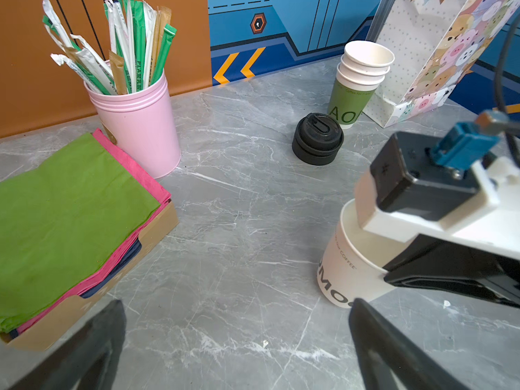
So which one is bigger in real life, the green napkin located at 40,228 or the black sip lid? green napkin
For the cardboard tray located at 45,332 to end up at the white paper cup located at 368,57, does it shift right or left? right
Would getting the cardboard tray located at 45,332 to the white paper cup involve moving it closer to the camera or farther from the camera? farther
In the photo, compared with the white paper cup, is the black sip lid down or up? down
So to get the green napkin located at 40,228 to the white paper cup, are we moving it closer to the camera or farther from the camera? farther
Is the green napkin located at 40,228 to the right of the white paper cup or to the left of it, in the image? left
